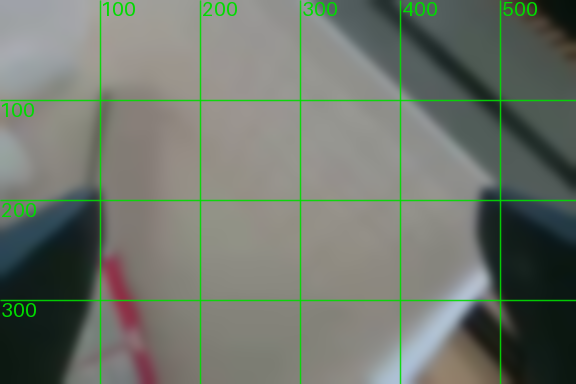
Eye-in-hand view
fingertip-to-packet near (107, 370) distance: 320 mm
